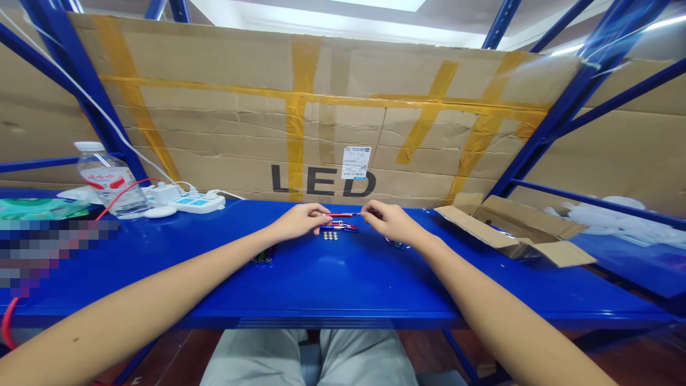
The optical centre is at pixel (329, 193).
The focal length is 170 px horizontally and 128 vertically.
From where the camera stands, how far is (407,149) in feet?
1.564

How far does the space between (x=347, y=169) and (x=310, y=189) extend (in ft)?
0.492

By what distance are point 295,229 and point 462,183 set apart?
58.1 cm

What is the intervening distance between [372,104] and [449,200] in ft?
1.570

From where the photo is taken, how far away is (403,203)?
595 millimetres

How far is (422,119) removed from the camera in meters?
0.432

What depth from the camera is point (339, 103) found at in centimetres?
41.8

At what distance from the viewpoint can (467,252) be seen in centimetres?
39.3

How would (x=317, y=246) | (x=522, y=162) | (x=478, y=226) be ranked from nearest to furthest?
(x=317, y=246) < (x=478, y=226) < (x=522, y=162)

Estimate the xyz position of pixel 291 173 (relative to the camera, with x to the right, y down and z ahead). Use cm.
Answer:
(-11.9, -8.4, 52.6)

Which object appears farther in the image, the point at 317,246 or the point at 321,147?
the point at 321,147

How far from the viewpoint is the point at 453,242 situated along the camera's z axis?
0.428 meters

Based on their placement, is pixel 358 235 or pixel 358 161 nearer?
pixel 358 235

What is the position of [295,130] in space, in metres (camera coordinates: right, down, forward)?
(-0.090, -0.222, 0.448)

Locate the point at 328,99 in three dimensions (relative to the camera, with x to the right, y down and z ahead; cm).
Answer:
(-0.2, -30.5, 41.5)

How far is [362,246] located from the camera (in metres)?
0.375

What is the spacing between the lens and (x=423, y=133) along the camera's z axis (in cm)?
45.0

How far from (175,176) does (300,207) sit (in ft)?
1.556

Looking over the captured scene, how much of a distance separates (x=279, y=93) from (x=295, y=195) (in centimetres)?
36.3

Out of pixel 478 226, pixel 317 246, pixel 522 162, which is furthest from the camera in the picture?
pixel 522 162

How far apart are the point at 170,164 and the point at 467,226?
33.34 inches

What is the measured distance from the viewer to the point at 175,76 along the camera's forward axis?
0.379 meters

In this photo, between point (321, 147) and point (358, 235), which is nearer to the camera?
point (358, 235)
